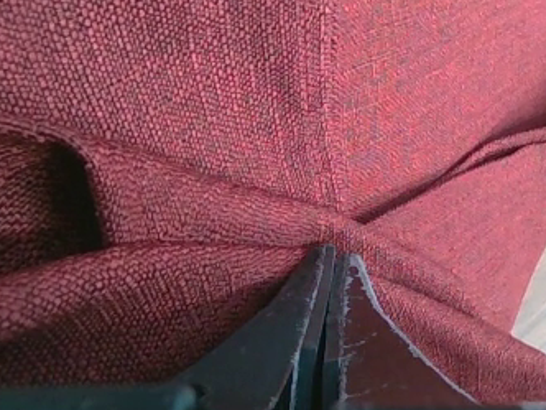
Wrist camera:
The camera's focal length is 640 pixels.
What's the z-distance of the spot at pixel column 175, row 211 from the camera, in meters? 0.116m
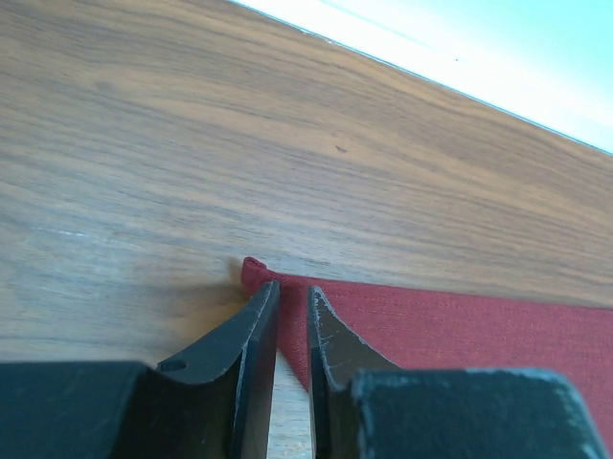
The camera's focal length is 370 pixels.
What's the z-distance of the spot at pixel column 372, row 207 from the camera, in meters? 0.203m
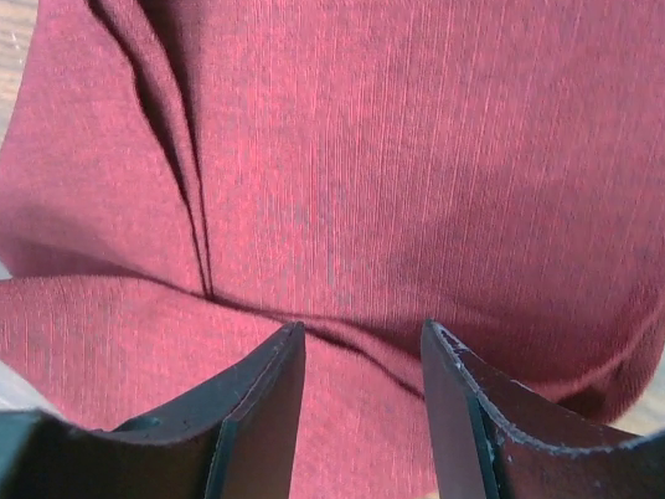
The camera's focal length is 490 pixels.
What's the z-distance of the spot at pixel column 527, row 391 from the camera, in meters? 0.087m
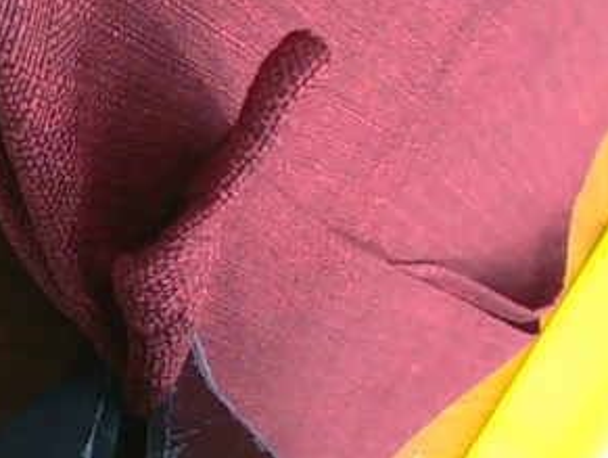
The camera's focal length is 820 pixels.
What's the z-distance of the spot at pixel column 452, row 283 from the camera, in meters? 0.267m
